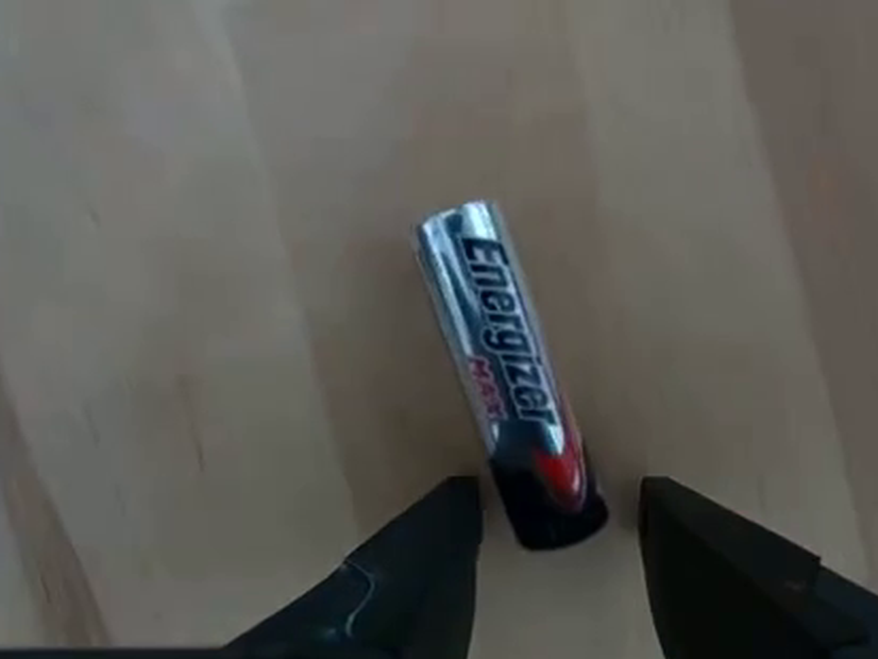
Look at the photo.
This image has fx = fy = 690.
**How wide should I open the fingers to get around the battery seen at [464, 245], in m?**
Around 0.012 meters

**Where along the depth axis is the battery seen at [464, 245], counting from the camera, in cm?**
Around 8.9 centimeters

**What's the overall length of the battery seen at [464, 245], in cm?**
Around 4.9 centimeters

